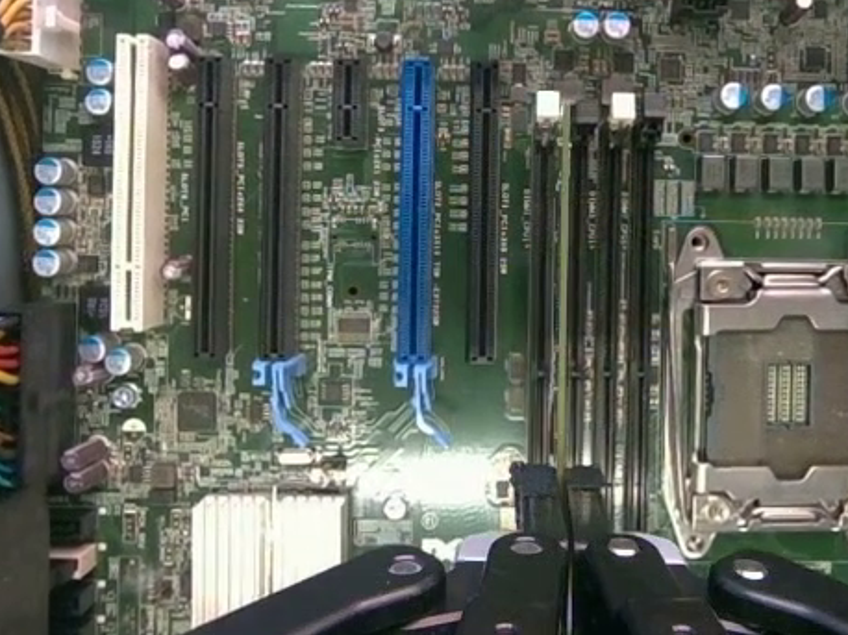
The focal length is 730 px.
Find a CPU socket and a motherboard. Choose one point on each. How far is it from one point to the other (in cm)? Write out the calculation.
CPU socket: at (789, 417), depth ≈ 22.7 cm
Motherboard: at (665, 208), depth ≈ 22.8 cm
Offset across the image ≈ 7.6 cm
Depth offset = 22.8 − 22.7 = 0.1 cm
Distance = √(offset across the image² + depth offset²) = √(7.6² + 0.1²) = 7.6 cm
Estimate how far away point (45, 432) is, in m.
0.204
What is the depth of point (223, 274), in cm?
22.0
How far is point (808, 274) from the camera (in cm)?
22.6
